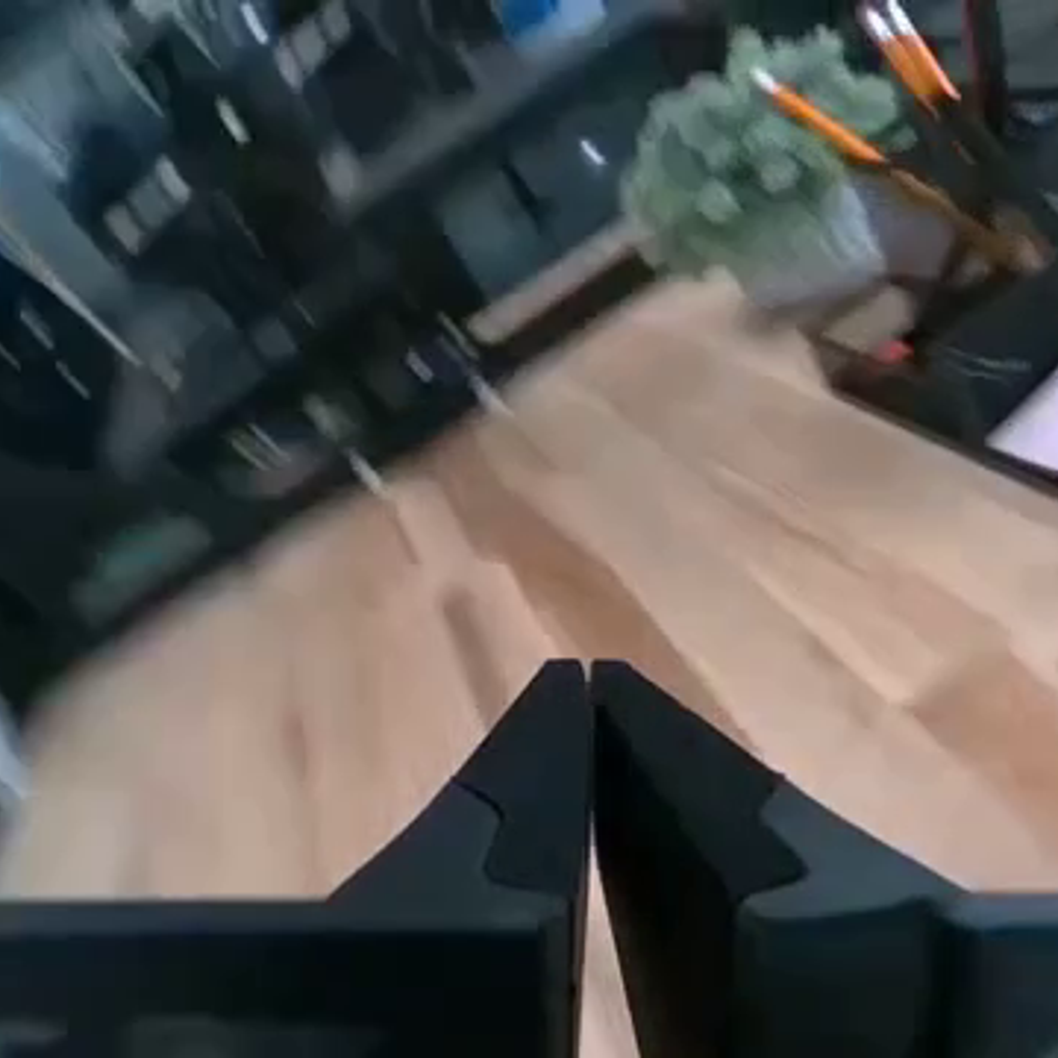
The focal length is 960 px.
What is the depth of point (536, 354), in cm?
72.9
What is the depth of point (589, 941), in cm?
29.7
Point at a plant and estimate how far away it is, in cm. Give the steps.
Position in the image: (730, 180)
Opposite edges: (684, 86), (822, 224)
Apparent size = sqrt((822 - 684)^2 + (224 - 86)^2) = 195 px
Actual size: about 10.8 cm
Distance = focal length * actual size / apparent size = 960 * 10.8 / 195 = 53.2 cm
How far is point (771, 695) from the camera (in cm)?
34.0
